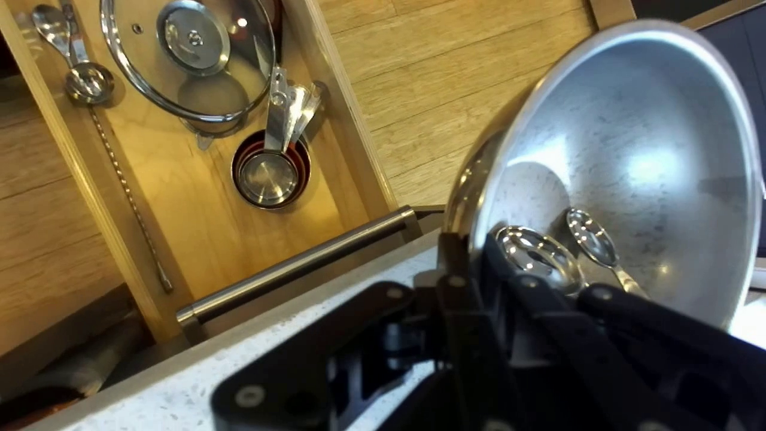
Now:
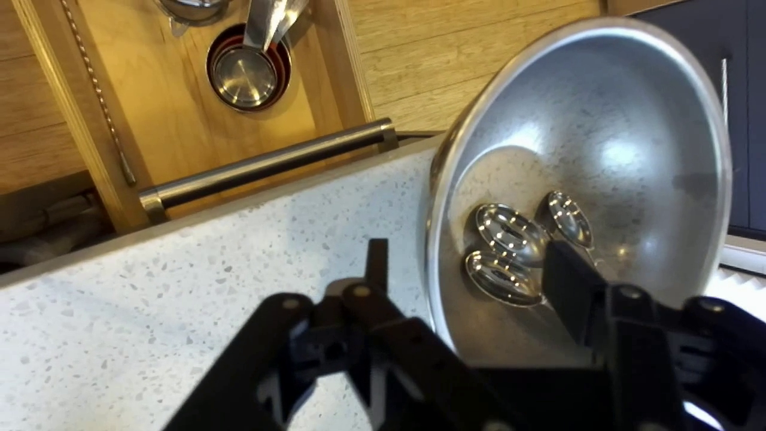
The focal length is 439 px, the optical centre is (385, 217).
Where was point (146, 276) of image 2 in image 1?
[186, 405]
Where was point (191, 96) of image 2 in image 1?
[220, 200]
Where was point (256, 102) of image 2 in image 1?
[280, 198]
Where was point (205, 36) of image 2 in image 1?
[229, 145]
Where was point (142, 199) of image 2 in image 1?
[179, 317]
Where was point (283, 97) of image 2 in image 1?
[306, 191]
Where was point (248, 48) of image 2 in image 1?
[269, 151]
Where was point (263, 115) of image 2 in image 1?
[287, 209]
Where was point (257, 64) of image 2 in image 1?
[278, 164]
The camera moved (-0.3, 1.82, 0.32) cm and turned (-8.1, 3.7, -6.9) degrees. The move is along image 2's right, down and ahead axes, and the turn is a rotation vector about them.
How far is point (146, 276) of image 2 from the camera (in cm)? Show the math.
In image 1: (186, 405)
Lens distortion: small
Without the rotation = (186, 405) rotated by (8.1, -3.7, 6.9) degrees = (143, 314)
Shift in y = 314 - 276 = 38 px
Pixels from centre = 314 - 217 = 97 px
Depth = (focal length * move down - pixels from centre * move ahead) / shift = (439 * 1.82 - 97 * 0.32) / 38 = (798.98 - 31.04) / 38 = 767.94 / 38 = 20.2 cm
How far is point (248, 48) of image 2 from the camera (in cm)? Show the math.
In image 1: (269, 151)
Lens distortion: small
Without the rotation = (269, 151) rotated by (8.1, -3.7, 6.9) degrees = (247, 68)
Shift in y = 68 - 48 = 20 px
Pixels from centre = 68 - 217 = -149 px
Depth = (focal length * move down - pixels from centre * move ahead) / shift = (439 * 1.82 - (-149) * 0.32) / 20 = (798.98 - (-47.68)) / 20 = 846.66 / 20 = 42.3 cm
